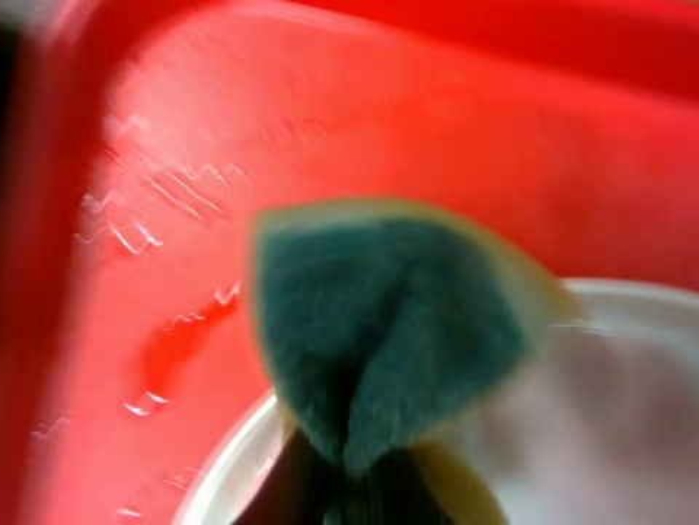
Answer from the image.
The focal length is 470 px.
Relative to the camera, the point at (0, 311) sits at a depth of 0.131 meters.
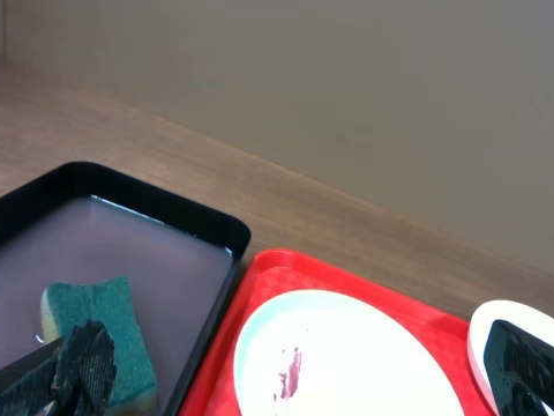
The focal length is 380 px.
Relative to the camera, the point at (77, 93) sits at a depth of 0.588 meters.
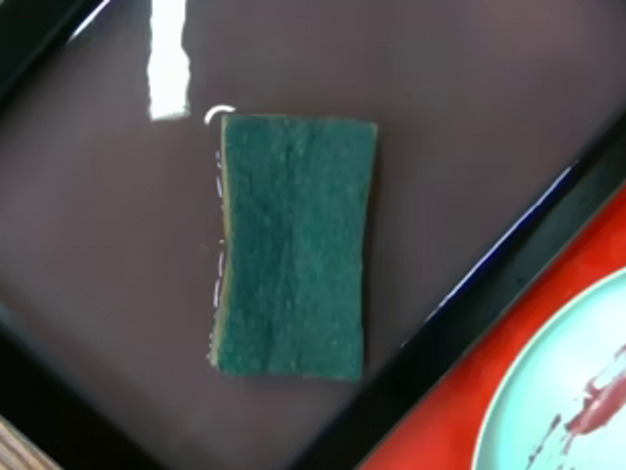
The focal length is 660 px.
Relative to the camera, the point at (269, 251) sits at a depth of 0.225 meters.
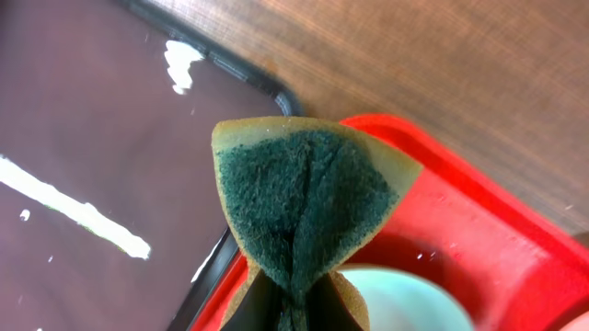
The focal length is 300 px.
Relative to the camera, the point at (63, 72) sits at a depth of 0.169 meters.
